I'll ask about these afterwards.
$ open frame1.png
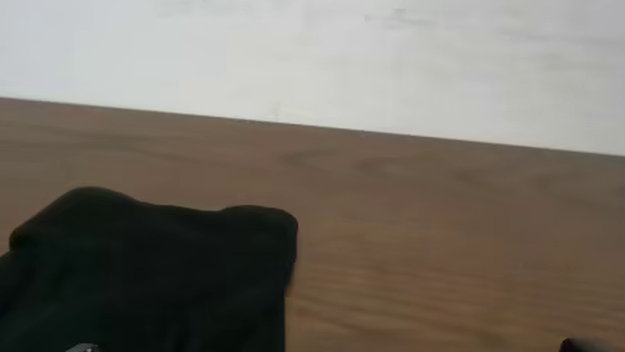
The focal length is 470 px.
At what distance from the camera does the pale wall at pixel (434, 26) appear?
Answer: About 551 millimetres.
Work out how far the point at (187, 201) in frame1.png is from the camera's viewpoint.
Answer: The camera is 442 millimetres from the point at (187, 201) in frame1.png.
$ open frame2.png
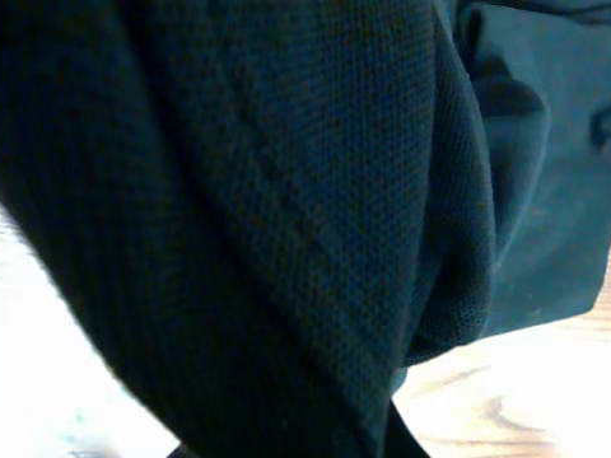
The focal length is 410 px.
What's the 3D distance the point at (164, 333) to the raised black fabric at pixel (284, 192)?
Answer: Around 29 millimetres.
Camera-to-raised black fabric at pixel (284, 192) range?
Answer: Depth: 67 millimetres.
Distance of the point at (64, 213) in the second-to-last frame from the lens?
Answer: I'd estimate 335 millimetres.
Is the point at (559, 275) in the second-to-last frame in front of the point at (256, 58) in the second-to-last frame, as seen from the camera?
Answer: yes
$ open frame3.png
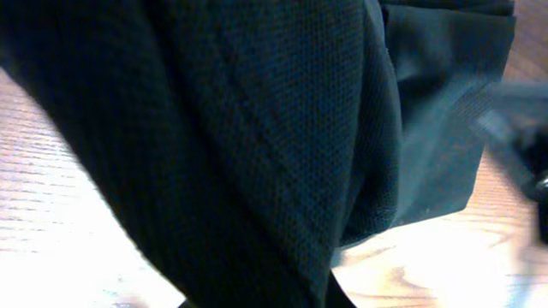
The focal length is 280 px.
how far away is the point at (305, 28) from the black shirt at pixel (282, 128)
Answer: It's about 26 millimetres.
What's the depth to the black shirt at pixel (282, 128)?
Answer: 68 millimetres.
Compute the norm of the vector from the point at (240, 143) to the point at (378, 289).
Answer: About 319 millimetres, straight-line.
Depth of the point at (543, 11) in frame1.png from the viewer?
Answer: 535 millimetres, roughly.
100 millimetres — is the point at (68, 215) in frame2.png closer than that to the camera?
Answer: yes
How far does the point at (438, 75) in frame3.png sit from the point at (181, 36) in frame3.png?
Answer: Roughly 219 millimetres in a straight line.
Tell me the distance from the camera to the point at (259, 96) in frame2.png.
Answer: It's about 65 millimetres away.
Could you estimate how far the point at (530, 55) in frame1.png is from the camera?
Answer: It's about 559 millimetres away.
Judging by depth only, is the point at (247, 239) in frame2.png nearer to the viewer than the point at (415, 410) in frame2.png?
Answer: yes
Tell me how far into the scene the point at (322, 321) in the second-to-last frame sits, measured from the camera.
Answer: 67 millimetres.
